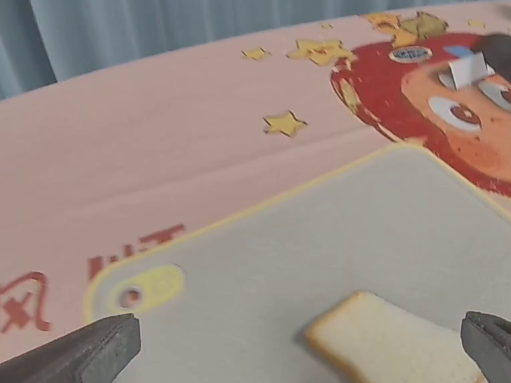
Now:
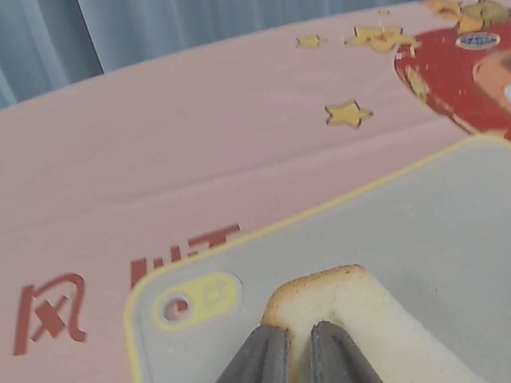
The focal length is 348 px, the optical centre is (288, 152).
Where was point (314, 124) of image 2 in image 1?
[253, 133]
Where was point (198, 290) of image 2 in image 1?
[148, 281]
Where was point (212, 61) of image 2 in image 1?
[162, 72]
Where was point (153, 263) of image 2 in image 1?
[108, 260]
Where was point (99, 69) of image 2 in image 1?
[51, 77]
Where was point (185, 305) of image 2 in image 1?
[137, 294]
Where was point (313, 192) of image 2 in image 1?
[249, 194]
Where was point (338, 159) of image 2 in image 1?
[273, 165]
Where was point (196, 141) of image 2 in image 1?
[146, 149]
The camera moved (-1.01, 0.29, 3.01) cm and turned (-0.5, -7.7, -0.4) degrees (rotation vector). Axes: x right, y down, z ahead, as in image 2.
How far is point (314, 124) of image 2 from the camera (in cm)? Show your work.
Match in image 1: (253, 133)
Lens distortion: small
With the camera's turn undone = (253, 133) rotated by (0.5, 7.7, 0.4) degrees = (300, 130)
Parallax in x = 300 − 314 = -14 px
Pixels from centre = 300 − 288 = 12 px
Depth = (focal length × move right − pixels from centre × move ahead) ÷ parallax = (348 × (-1.01) − 12 × 3.01) ÷ (-14) = (-351.48 − 36.12) ÷ (-14) = -387.6 ÷ (-14) = 27.7 cm
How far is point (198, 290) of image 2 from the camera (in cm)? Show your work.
Match in image 1: (148, 281)
Lens distortion: too large to triangulate
Estimated depth ≈ 16.3 cm
